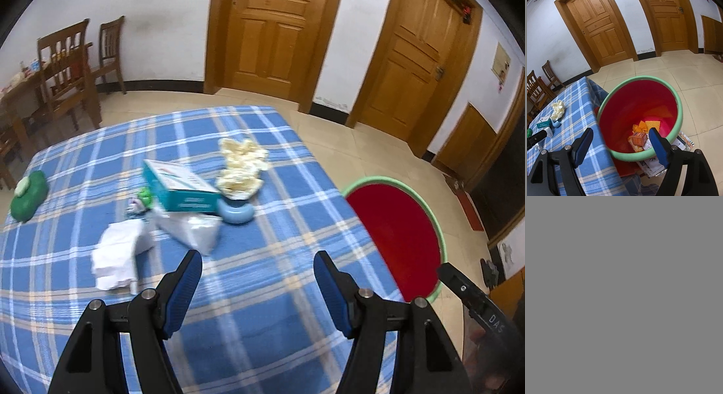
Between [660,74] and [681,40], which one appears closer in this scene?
[660,74]

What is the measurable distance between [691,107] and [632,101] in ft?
2.235

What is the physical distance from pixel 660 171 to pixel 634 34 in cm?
173.3

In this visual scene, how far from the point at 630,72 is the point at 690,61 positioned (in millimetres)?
1069

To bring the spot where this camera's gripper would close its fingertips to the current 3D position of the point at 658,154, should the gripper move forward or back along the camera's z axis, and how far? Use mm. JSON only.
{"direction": "back", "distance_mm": 52}

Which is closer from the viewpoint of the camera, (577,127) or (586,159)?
(586,159)

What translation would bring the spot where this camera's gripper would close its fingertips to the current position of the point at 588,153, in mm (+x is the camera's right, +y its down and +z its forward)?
(-67, 64, 23)

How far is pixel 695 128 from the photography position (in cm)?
55.3

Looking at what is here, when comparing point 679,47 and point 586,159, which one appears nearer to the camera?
point 586,159

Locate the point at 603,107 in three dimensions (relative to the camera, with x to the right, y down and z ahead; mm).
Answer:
(-71, 33, 302)

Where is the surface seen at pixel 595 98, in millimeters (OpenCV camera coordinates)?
(-151, 0, 460)

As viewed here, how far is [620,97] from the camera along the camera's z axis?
13.32 inches

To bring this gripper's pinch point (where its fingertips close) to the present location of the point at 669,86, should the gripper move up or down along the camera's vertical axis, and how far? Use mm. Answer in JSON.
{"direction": "up", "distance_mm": 76}

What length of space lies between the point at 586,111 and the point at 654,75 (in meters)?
1.137

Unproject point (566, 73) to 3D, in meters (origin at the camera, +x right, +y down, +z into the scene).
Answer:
(-1.456, -0.630, 1.916)

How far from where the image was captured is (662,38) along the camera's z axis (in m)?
1.459

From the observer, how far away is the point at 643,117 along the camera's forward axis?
1.438ft

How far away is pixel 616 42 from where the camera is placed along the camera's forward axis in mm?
1609

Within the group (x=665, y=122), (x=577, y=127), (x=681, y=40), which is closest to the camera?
(x=577, y=127)

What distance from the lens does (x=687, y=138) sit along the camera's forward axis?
12.82 inches

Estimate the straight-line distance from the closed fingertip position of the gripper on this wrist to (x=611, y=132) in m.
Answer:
0.223

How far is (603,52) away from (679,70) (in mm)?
1509

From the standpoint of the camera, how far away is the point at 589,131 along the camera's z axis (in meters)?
0.098

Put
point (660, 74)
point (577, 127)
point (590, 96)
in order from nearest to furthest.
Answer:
point (577, 127), point (590, 96), point (660, 74)

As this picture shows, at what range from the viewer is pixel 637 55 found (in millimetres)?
1599

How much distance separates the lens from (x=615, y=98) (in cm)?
32.9

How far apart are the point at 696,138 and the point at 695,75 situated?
870 mm
